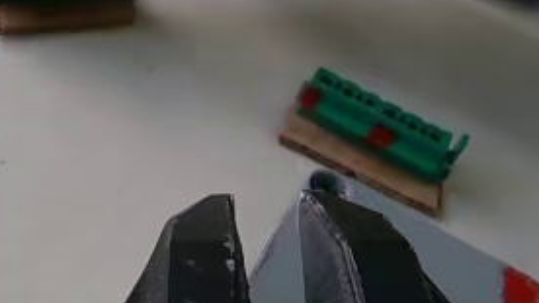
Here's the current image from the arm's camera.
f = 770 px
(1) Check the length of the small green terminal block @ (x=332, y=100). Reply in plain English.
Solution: End to end, the small green terminal block @ (x=332, y=100) spans about 4.9 centimeters.
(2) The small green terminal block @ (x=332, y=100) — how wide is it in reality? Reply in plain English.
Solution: The real width of the small green terminal block @ (x=332, y=100) is roughly 1.5 centimeters.
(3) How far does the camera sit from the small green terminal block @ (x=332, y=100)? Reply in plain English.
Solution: The small green terminal block @ (x=332, y=100) has a depth from the camera of 22.1 centimeters.
